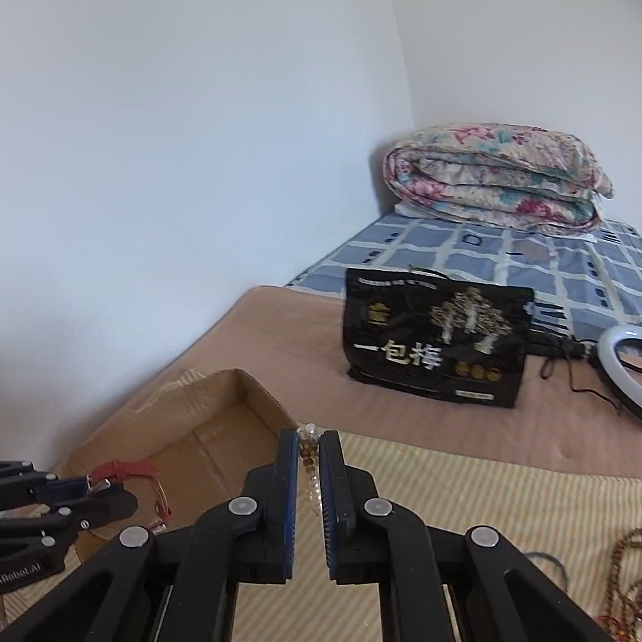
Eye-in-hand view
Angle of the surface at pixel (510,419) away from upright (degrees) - 90 deg
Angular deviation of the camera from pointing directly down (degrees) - 59 deg
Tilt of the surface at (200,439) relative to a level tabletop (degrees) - 9 deg
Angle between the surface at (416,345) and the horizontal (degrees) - 67 deg
